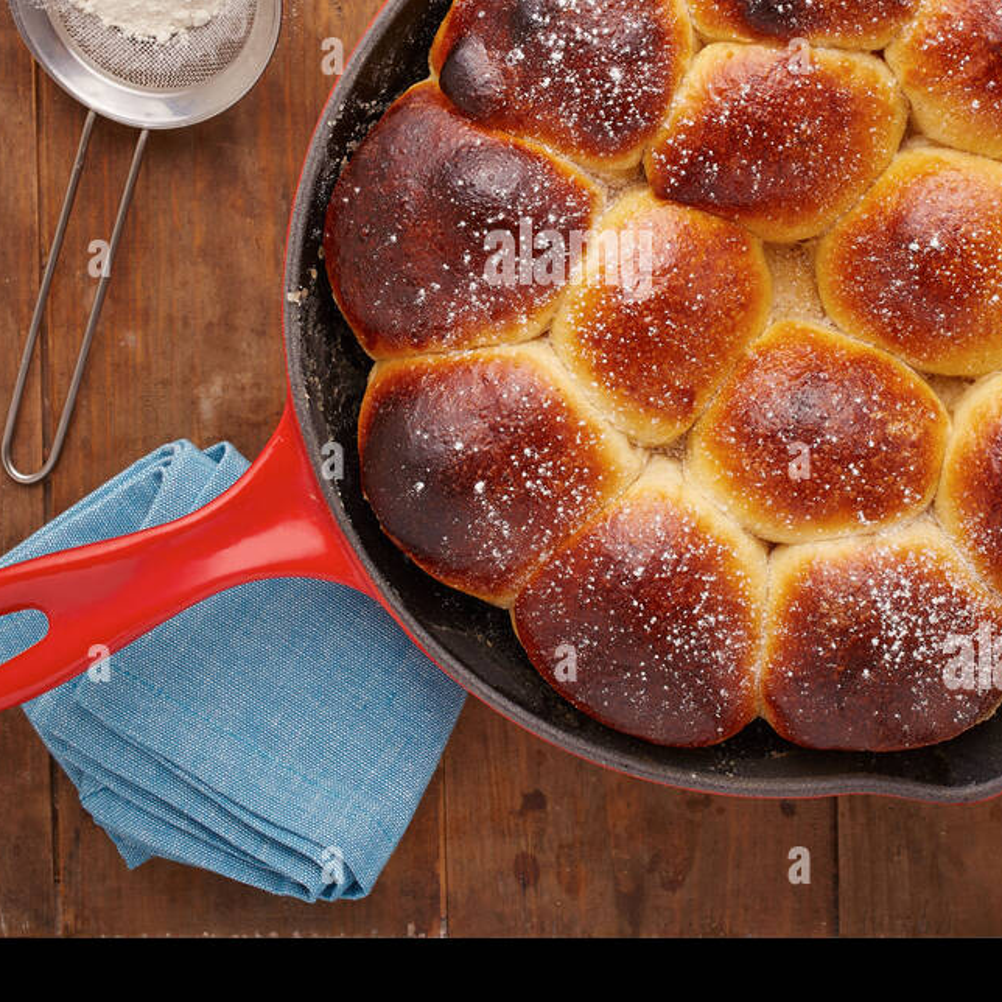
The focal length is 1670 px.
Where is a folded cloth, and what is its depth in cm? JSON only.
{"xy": [241, 708], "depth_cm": 51.1}
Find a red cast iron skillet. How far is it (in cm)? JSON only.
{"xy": [336, 363], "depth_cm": 46.4}
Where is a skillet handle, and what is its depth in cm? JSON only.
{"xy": [128, 584], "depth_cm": 44.0}
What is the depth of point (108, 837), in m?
0.528
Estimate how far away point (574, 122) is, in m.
0.418
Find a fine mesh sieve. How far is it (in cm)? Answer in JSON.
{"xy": [128, 58], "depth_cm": 50.1}
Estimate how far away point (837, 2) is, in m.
0.417
